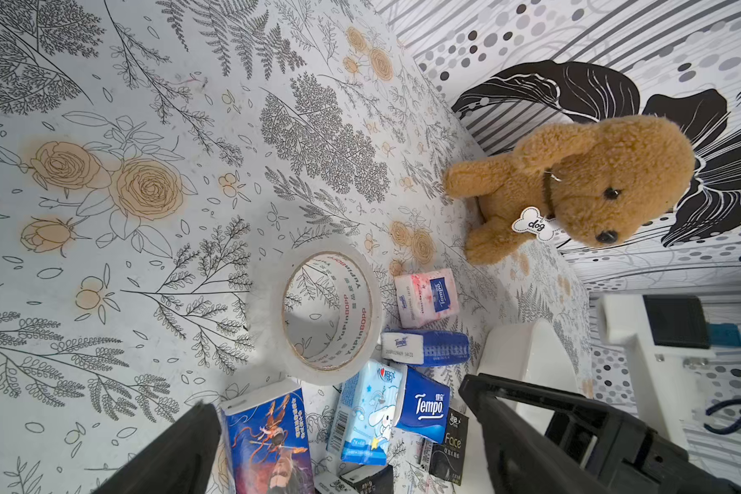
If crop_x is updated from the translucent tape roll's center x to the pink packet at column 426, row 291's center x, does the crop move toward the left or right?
right
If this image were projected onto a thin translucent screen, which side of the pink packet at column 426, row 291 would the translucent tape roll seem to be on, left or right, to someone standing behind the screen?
right
